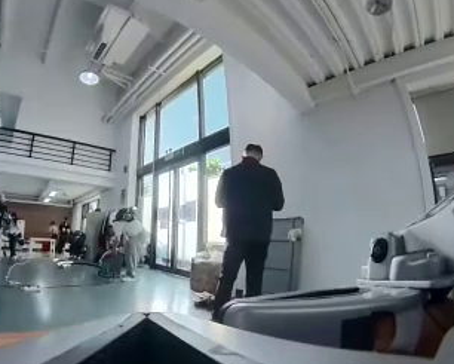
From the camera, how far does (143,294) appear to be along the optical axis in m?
2.814

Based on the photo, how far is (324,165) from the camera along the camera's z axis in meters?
2.784

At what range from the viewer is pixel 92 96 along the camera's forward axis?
617.1 centimetres

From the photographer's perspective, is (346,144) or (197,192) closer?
(346,144)

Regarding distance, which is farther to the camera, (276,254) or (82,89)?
(82,89)

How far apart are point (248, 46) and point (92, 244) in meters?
6.078

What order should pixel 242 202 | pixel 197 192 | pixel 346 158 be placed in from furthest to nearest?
pixel 197 192 → pixel 346 158 → pixel 242 202

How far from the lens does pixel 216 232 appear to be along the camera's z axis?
4028 millimetres

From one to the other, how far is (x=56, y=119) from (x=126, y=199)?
11.095ft

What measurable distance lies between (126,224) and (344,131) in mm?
3566

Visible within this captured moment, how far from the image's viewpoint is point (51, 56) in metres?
4.896

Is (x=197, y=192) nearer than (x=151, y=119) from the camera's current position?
Yes

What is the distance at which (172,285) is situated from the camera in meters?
3.504

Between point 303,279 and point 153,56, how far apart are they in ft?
18.995

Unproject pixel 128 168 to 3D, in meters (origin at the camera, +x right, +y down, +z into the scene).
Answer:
(-2.707, -0.419, 5.854)

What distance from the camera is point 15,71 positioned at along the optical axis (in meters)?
4.330

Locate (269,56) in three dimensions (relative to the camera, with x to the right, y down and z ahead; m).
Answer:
(0.469, -1.214, 2.196)

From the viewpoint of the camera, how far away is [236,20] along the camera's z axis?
1805 millimetres

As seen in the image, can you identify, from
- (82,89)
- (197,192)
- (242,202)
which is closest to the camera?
(242,202)

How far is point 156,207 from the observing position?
526.8cm

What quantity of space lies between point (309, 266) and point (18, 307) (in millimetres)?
3297

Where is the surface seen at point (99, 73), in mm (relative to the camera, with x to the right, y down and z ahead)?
(-3589, -3456, 5770)

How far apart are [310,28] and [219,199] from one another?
1.830 m
